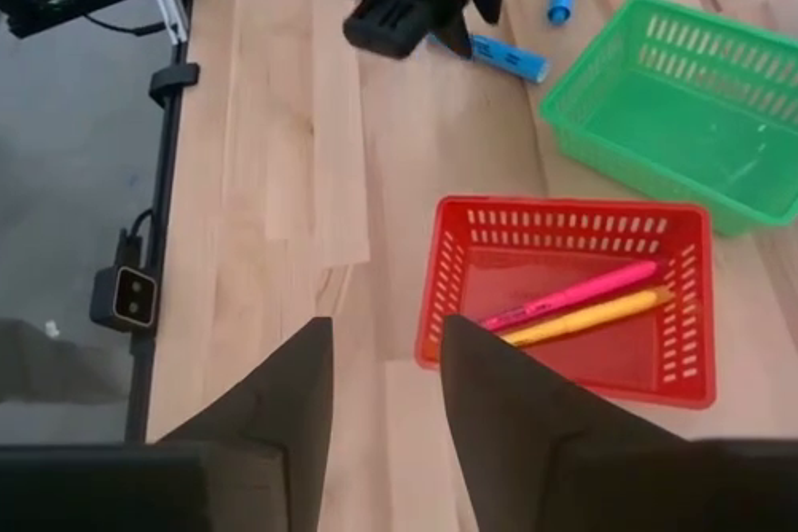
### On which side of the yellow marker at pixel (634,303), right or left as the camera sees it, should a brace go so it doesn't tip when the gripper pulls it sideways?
Left.

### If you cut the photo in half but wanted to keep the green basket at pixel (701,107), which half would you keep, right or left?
Right.

